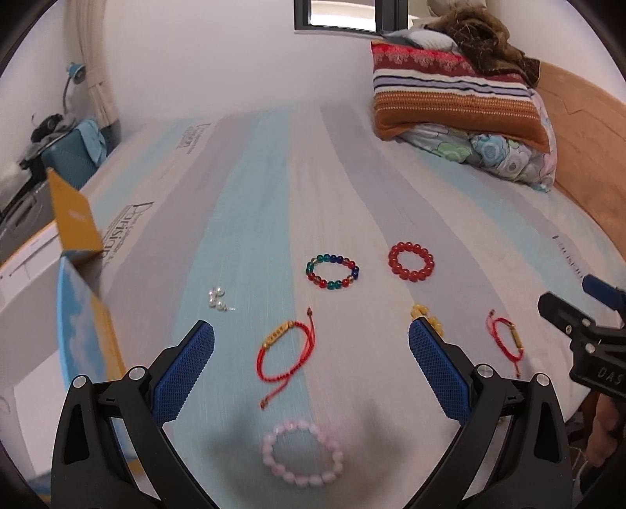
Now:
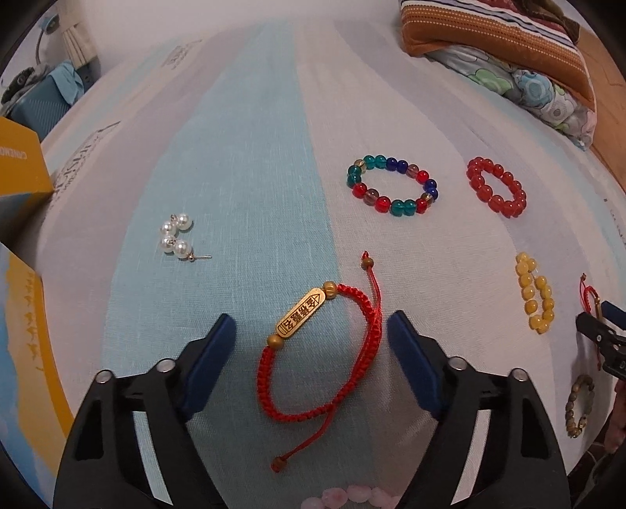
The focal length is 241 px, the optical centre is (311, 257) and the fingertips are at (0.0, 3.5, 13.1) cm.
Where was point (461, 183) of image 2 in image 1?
[380, 264]
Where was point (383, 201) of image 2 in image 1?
[323, 282]
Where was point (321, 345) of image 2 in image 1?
[286, 348]
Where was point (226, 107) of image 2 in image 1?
[238, 208]
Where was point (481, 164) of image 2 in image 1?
[401, 247]
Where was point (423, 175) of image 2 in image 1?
[351, 264]
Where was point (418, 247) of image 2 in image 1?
[339, 306]
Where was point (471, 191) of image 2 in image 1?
[387, 268]
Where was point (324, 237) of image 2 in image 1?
[290, 300]
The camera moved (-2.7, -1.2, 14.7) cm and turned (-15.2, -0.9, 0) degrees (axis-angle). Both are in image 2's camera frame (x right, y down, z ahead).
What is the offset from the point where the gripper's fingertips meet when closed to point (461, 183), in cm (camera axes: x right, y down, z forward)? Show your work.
Match in image 1: (380, 264)
Lens distortion: too large to triangulate
Depth: about 17.1 cm
Right of the camera: about 12.9 cm
Down from the camera: about -6.3 cm
From the fingertips = (right, down, depth) - fingertips = (12.9, -6.3, 17.1) - (0.0, 3.5, 13.1) = (12.9, -9.8, 4.0) cm
Between the fingers? no
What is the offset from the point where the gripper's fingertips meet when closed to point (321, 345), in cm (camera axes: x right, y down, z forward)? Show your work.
Match in image 1: (286, 348)
Lens distortion: too large to triangulate
Depth: about 11.0 cm
Right of the camera: about 0.5 cm
Down from the camera: about 4.2 cm
From the fingertips = (right, down, depth) - fingertips = (0.5, 4.2, 11.0) - (0.0, 3.5, 13.1) = (0.5, 0.7, -2.1) cm
Between the fingers? yes
